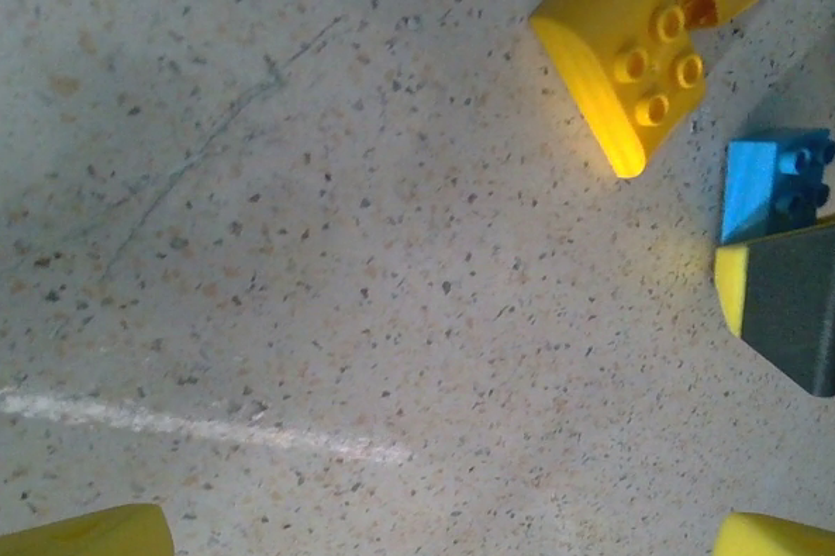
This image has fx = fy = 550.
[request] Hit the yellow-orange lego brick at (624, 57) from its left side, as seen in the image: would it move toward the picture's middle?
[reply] No.
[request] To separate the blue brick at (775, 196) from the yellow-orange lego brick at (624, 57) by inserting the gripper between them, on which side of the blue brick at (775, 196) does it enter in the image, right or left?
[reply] Left.
